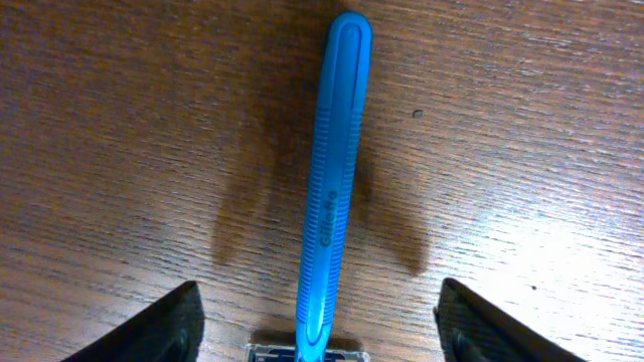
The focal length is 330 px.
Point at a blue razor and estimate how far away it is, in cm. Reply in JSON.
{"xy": [347, 55], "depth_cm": 6.9}
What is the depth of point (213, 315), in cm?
11.2
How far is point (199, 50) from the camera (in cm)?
7.9
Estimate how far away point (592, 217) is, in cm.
9.6
